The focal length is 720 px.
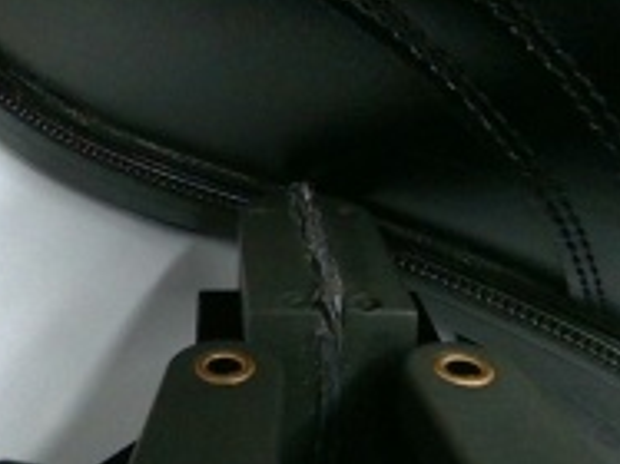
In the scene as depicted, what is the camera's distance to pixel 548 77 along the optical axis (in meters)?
0.076

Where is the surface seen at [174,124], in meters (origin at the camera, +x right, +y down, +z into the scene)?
(-0.019, -0.015, 0.099)

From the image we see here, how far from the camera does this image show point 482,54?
7.7 centimetres

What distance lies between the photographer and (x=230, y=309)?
90 millimetres

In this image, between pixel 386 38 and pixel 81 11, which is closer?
pixel 386 38

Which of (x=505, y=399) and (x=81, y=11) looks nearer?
(x=505, y=399)

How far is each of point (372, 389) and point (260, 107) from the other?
0.037 m

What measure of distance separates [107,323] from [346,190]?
0.053m

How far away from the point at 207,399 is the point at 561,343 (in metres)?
0.048

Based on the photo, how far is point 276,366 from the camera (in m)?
0.072

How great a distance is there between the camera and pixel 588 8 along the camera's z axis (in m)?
0.070

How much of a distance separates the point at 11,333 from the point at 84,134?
37 mm

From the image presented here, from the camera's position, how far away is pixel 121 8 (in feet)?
0.353

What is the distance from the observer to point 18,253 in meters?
0.125

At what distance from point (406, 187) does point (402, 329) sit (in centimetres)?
2.1

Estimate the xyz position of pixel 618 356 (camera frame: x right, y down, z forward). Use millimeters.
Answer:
(37, 15, 92)

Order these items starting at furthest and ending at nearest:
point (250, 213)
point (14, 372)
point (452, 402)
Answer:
point (14, 372) > point (250, 213) > point (452, 402)

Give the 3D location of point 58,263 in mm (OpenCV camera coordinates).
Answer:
(-45, 6, 126)

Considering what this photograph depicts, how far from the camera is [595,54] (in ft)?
0.238

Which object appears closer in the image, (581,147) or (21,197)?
(581,147)

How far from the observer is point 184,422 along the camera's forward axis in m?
0.064

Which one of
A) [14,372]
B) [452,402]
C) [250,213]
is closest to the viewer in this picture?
[452,402]

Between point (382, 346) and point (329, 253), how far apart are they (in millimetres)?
14
